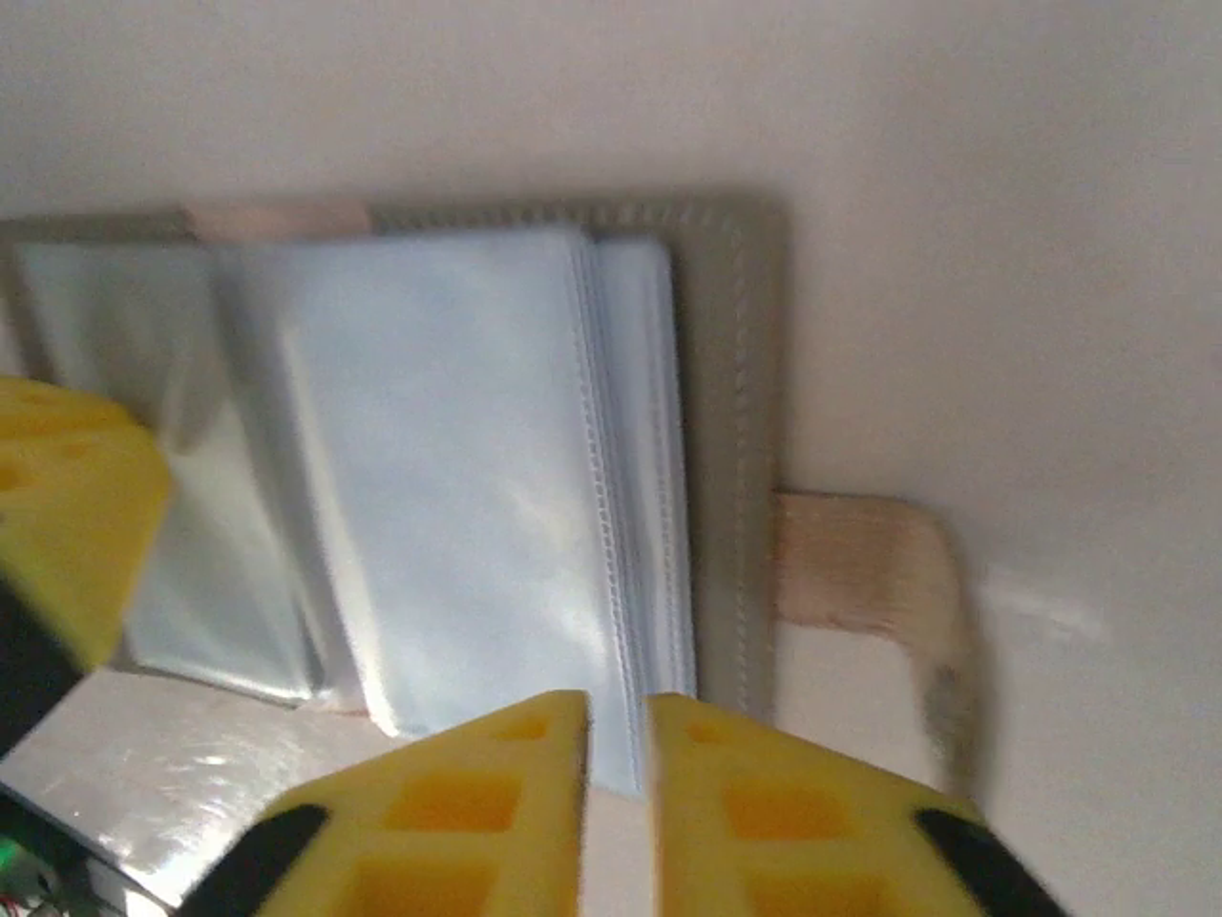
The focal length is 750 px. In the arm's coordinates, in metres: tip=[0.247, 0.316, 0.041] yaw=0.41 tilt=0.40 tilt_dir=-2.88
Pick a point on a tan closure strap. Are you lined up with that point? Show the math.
Tan closure strap: at (850, 564)
Going straight down, the gripper lands at: (681, 616)
Gap right in the picture ≈ 0.023 m
Gap up in the picture ≈ 0.014 m
Picture right, in the arm's axes = (cos(yaw), sin(yaw)) = (cos(0.41), sin(0.41)) = (0.917, 0.399)
Picture up, in the arm's axes = (-sin(yaw), cos(yaw)) = (-0.399, 0.917)
Move = gap right · picture right + gap up · picture up = 0.023 · (0.917, 0.399) + 0.014 · (-0.399, 0.917) = (0.016, 0.022) m
Goal = tip + move = (0.247, 0.316) + (0.016, 0.022) = (0.263, 0.338) m
Length of the move = √(0.016² + 0.022²) = 0.027 m
Lined up (within 0.02 m)? 0.027 ≥ 0.02, so no
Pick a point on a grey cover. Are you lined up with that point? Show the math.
Grey cover: at (736, 383)
Going straight down, the gripper lands at: (681, 616)
Gap right in the picture ≈ 0.006 m
Gap up in the picture ≈ 0.038 m
Picture right, in the arm's axes = (cos(yaw), sin(yaw)) = (cos(0.41), sin(0.41)) = (0.917, 0.399)
Picture up, in the arm's axes = (-sin(yaw), cos(yaw)) = (-0.399, 0.917)
Move = gap right · picture right + gap up · picture up = 0.006 · (0.917, 0.399) + 0.038 · (-0.399, 0.917) = (-0.010, 0.037) m
Goal = tip + move = (0.247, 0.316) + (-0.010, 0.037) = (0.237, 0.353) m
Length of the move = √((-0.010)² + 0.037²) = 0.038 m
Lined up (within 0.02 m)? 0.038 ≥ 0.02, so no
